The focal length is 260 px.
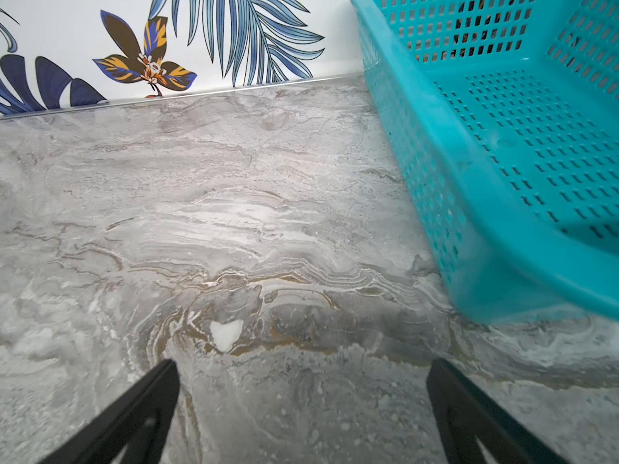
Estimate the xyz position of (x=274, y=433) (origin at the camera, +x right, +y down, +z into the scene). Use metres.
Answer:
(-0.017, 0.092, 0.129)

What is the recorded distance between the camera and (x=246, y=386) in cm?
14.3

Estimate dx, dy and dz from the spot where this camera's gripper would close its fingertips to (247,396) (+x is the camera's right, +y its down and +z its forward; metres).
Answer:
(-0.033, 0.033, 0.044)

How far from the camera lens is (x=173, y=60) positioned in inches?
14.55

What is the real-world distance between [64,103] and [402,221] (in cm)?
53.3

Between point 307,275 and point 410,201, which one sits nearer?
point 307,275

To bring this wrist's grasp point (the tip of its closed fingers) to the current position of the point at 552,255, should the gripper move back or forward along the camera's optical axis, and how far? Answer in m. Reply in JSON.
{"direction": "back", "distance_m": 0.039}

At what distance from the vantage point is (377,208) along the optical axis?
0.208 metres

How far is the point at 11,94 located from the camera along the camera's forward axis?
0.391 m

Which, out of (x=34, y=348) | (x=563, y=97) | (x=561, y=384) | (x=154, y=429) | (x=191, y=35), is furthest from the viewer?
(x=191, y=35)

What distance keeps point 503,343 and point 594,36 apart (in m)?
0.292

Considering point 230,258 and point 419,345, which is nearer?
point 419,345

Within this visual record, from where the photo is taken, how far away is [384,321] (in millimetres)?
156

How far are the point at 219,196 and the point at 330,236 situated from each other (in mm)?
109

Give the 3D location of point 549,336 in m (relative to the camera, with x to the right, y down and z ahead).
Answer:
(0.131, 0.053, 0.143)

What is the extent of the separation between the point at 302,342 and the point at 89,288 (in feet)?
0.532

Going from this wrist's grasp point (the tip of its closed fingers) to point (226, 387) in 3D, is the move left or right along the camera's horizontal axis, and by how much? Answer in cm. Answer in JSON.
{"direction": "left", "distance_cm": 4.5}

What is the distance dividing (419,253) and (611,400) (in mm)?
105

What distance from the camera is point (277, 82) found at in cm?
38.3

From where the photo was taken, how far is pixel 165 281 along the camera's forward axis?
186 millimetres

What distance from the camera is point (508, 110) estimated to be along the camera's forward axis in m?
0.260

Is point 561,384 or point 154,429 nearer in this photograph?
point 154,429

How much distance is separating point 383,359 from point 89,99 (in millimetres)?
531

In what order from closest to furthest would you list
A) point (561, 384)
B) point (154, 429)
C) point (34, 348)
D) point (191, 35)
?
1. point (154, 429)
2. point (561, 384)
3. point (34, 348)
4. point (191, 35)

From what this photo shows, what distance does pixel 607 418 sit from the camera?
0.122 m

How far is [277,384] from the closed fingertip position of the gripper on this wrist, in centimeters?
5.6

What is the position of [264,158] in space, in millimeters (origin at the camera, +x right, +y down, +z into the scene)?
(-45, -69, 258)
